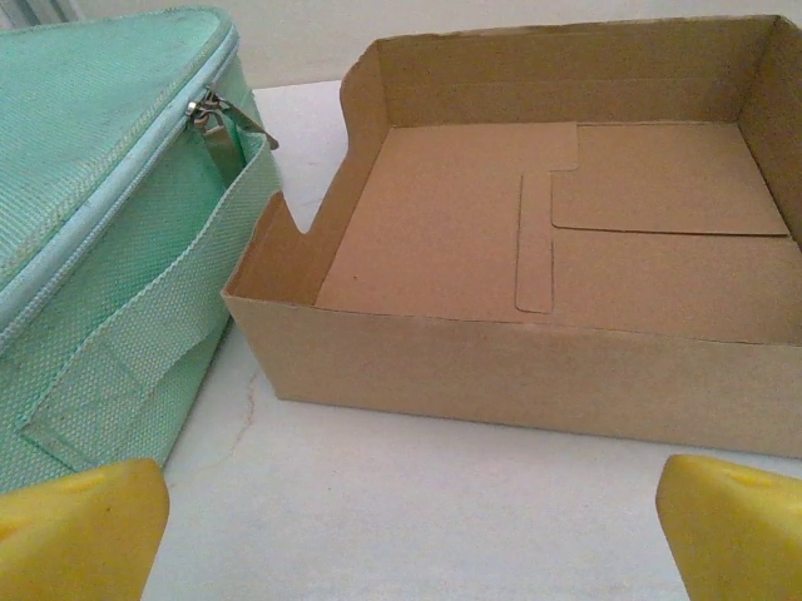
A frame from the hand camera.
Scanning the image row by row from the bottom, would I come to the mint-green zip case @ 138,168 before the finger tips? no
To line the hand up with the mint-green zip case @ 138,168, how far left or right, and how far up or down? 0.087 m left, then 0.042 m up
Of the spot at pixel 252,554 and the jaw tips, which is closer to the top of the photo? the jaw tips
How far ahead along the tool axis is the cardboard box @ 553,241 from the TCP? ~0.149 m
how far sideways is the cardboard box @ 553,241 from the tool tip 0.067 m right
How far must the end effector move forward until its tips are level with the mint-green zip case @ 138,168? ~0.090 m
